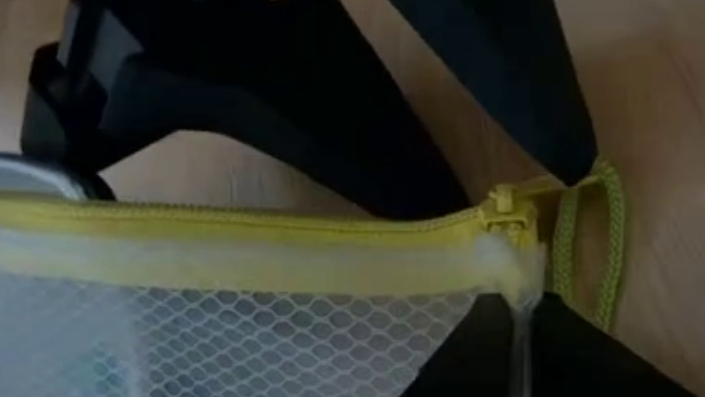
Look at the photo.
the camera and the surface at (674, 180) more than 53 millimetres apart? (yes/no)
yes
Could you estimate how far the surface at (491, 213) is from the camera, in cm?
About 11.4 centimetres from the camera.
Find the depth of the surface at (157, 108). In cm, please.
Its depth is about 13.5 centimetres.
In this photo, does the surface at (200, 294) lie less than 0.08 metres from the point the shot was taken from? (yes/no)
no
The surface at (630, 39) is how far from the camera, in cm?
The surface at (630, 39) sits about 14.1 centimetres away.
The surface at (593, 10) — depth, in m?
Around 0.151 metres.
